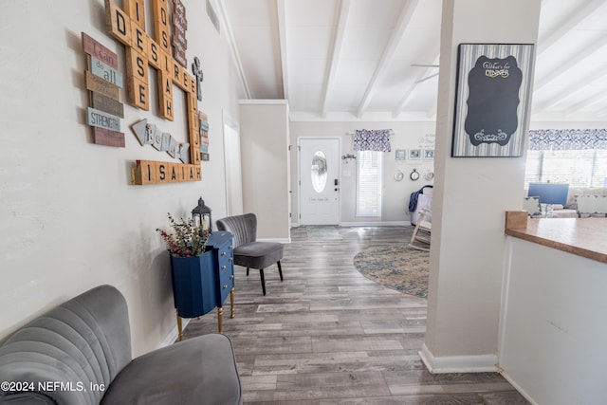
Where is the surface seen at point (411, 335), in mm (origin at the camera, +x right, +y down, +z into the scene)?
(831, 1025, 1890)

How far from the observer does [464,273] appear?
4.99ft

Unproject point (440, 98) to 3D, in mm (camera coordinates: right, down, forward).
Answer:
(841, -640, 1501)

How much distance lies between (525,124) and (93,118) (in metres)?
2.26

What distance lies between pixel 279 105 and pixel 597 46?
15.1 ft

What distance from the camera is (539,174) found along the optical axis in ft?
18.5

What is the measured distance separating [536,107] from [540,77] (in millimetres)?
1385

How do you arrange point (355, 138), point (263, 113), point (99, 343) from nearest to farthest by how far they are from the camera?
point (99, 343) → point (263, 113) → point (355, 138)

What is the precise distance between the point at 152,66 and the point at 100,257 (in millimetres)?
1213

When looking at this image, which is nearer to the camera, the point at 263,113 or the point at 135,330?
the point at 135,330

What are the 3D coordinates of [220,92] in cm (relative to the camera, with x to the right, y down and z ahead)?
(-104, -138, 307)

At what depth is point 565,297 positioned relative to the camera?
118cm

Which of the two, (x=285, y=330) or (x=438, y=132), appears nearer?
(x=438, y=132)

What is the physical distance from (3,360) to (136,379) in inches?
19.0

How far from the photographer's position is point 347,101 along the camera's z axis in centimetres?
508

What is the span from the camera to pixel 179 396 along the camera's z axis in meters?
0.88

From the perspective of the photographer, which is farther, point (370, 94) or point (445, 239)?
point (370, 94)

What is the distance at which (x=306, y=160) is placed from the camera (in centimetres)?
558

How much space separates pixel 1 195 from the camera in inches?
29.1

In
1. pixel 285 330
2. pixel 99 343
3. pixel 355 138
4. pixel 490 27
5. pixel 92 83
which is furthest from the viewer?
pixel 355 138

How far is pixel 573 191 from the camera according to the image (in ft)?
16.3

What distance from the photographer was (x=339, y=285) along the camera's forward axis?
274cm

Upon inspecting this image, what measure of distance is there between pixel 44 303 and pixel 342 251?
3.43m
